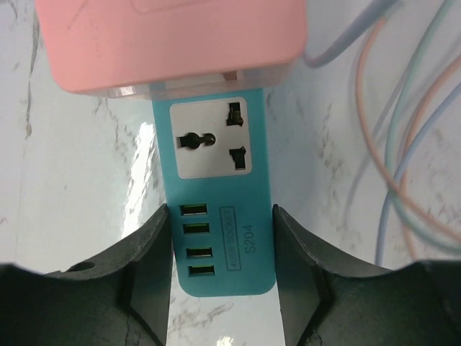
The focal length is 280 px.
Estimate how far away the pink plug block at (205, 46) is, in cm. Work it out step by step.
Real size ≈ 7.0 cm
Opposite edges: (47, 46), (304, 46)
Size in pixels = 304 - 47 = 257 px
Distance from the camera = focal length × real size / size in pixels = 280 × 7.0 / 257 = 7.6 cm
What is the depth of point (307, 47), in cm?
14.2
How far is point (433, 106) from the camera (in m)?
0.143
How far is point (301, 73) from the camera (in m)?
0.145
